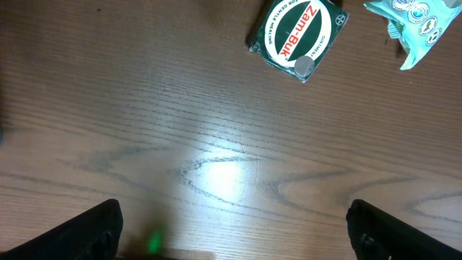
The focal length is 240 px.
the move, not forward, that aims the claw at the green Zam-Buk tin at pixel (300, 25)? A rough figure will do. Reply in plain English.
Before approaching the green Zam-Buk tin at pixel (300, 25), the arm must first move 5 centimetres to the right and 7 centimetres up.
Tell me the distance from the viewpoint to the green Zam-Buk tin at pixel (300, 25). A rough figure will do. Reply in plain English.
The green Zam-Buk tin at pixel (300, 25) sits 19 centimetres from the camera.
